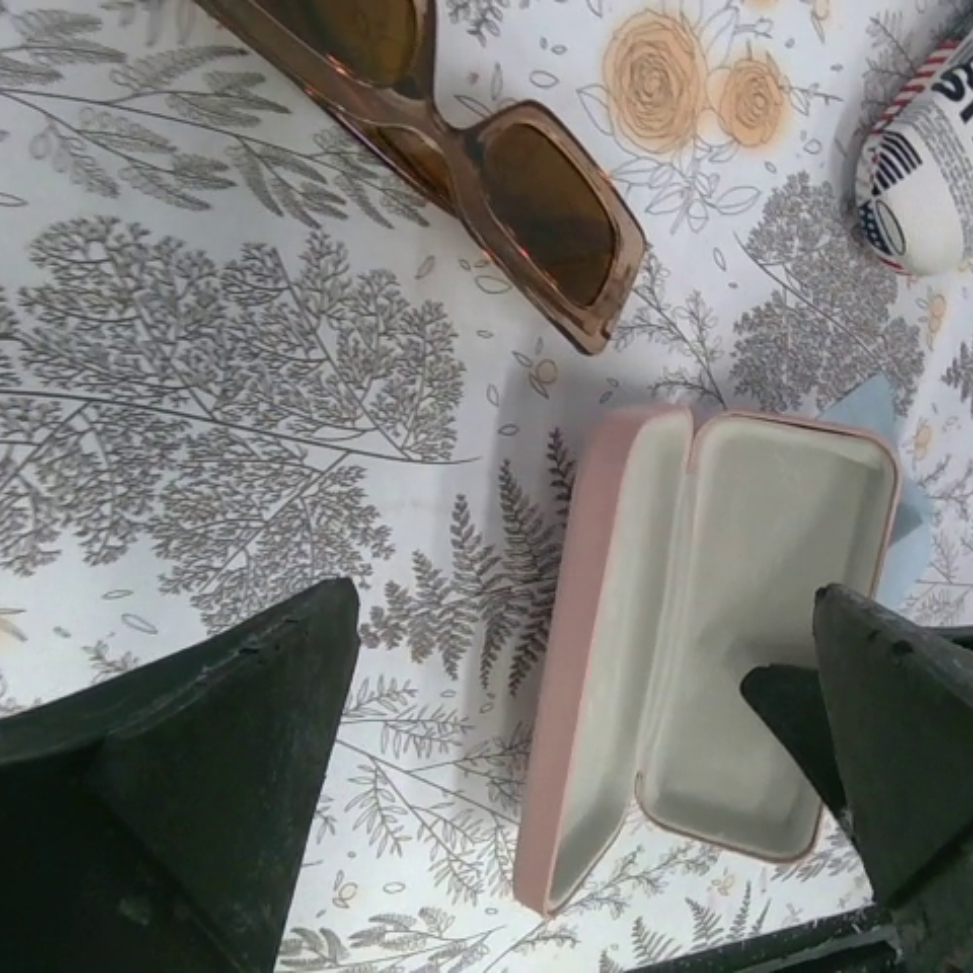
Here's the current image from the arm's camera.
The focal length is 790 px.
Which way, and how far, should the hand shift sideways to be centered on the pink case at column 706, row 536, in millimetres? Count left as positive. -42
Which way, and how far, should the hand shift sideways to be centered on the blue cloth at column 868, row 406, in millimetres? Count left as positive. -120
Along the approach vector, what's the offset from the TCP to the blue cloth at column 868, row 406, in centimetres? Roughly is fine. 17
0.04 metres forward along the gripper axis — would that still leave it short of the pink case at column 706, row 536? yes
